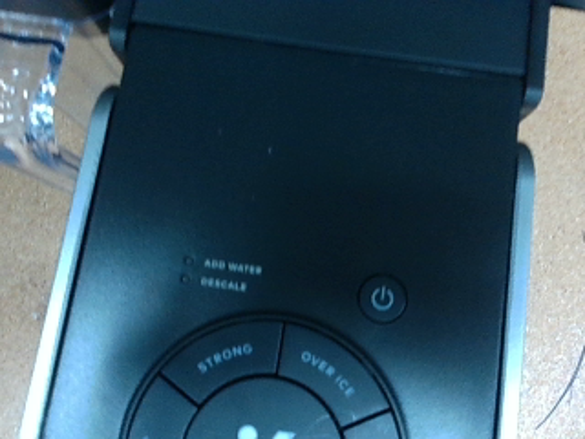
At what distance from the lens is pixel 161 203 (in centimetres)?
14.6

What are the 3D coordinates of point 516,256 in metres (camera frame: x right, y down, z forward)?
(0.055, 0.010, 0.145)

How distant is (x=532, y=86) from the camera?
0.153 metres

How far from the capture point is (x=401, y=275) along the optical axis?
14.3cm

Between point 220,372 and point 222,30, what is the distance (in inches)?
3.60

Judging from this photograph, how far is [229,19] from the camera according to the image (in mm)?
156

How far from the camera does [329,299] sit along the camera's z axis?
142mm

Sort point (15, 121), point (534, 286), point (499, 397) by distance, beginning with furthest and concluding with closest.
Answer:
point (534, 286) → point (15, 121) → point (499, 397)

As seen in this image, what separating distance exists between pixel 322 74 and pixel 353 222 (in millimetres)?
42

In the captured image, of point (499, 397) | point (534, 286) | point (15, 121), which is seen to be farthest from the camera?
point (534, 286)

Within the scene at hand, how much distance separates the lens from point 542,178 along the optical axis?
458mm

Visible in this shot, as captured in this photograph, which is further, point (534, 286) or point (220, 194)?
point (534, 286)

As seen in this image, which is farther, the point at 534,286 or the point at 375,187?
the point at 534,286

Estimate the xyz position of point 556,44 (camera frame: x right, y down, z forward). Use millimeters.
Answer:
(215, -147, 476)

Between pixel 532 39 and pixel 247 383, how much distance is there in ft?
0.390

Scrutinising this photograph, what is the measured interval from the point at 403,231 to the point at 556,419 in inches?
14.26

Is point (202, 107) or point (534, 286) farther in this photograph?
point (534, 286)

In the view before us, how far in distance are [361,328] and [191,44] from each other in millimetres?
89

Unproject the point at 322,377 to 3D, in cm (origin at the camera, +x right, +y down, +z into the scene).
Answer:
(0.5, 3.9, 13.8)

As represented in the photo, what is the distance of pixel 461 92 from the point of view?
0.152 meters

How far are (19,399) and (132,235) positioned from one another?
36.0 centimetres

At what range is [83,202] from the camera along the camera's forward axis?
5.79 inches

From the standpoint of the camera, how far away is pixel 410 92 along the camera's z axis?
0.152m
